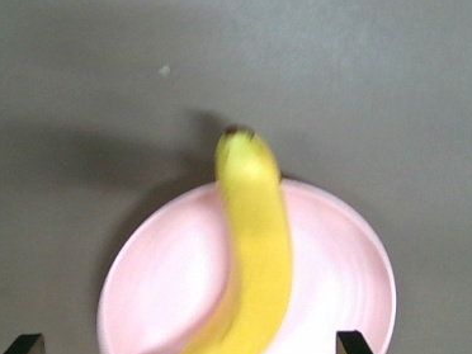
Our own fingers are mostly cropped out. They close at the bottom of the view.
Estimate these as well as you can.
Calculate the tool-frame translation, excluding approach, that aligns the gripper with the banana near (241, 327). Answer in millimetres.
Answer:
right by 23 millimetres, down by 55 millimetres
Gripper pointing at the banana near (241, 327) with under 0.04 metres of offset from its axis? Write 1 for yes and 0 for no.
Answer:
0
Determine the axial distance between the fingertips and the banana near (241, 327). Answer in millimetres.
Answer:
125 millimetres
